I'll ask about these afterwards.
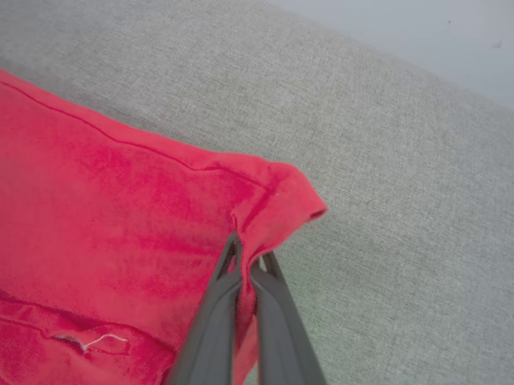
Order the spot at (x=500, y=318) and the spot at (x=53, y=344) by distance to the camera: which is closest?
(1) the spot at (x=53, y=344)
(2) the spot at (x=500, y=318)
(1)
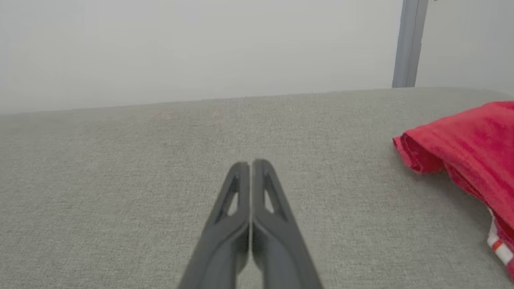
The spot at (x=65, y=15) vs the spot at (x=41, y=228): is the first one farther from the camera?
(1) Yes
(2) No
(1)
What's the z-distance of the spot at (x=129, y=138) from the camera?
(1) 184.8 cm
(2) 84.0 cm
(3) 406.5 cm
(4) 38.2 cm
(4)
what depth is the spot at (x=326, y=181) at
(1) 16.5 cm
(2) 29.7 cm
(2)
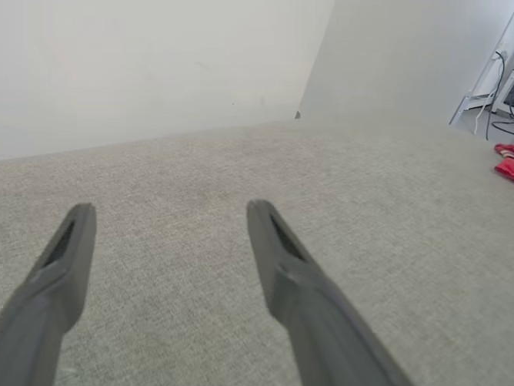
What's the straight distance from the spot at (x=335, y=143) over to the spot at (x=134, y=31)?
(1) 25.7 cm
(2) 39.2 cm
(1)
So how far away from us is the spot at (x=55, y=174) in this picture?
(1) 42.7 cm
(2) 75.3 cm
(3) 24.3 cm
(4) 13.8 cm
(3)
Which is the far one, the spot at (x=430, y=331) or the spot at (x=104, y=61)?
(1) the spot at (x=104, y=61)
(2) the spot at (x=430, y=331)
(1)
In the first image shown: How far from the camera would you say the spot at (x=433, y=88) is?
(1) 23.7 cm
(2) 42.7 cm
(1)
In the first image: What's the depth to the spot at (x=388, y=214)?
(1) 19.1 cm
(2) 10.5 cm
(1)
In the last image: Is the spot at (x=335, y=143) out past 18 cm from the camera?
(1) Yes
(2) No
(1)
